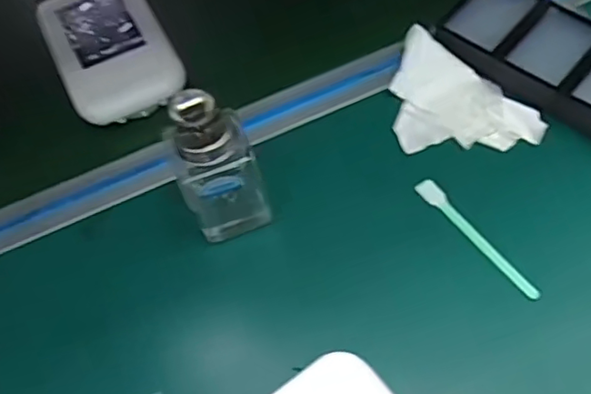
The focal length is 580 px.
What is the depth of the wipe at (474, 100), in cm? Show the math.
Opposite edges: (404, 40), (540, 142)
True size: about 13.9 cm
Apparent size = sqrt((540 - 404)^2 + (142 - 40)^2) = 170 px
Distance = focal length * true size / apparent size = 580 * 13.9 / 170 = 47.4 cm
